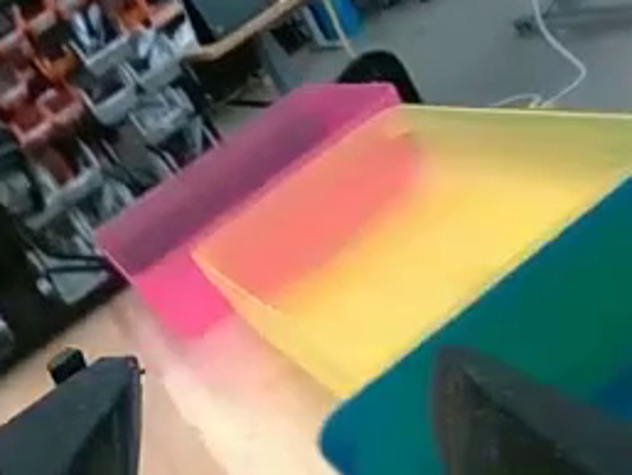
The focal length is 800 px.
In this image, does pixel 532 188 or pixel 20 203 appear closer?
pixel 532 188

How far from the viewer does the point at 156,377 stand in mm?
572

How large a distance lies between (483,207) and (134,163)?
2.084 meters

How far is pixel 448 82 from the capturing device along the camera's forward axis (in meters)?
3.660

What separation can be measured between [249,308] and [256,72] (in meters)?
2.454

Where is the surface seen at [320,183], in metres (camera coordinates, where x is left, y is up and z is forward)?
(-0.001, 0.039, 0.576)

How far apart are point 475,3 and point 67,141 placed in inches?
113.12

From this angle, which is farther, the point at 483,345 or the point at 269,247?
the point at 269,247

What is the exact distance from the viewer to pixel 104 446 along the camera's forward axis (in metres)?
0.079

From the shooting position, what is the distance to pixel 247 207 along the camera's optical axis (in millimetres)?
559

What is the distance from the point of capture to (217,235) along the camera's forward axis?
0.549 m

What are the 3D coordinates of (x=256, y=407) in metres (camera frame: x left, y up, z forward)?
(0.037, -0.101, 0.472)

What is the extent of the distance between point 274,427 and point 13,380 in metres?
0.357

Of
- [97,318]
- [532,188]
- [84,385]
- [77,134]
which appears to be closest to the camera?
[84,385]

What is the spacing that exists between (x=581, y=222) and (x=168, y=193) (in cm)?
48.0

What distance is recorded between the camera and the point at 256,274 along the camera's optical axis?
565 mm

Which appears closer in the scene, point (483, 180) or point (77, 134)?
point (483, 180)

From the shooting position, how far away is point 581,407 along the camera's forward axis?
0.288 ft

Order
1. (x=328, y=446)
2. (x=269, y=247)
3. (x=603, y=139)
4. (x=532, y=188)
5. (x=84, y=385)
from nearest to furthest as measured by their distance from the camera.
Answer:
1. (x=84, y=385)
2. (x=328, y=446)
3. (x=603, y=139)
4. (x=532, y=188)
5. (x=269, y=247)

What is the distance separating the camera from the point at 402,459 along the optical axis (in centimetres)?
31.6

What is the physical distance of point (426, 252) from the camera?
526 millimetres

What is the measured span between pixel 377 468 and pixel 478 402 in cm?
23.0

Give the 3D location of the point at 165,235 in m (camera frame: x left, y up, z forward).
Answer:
(0.145, 0.002, 0.747)
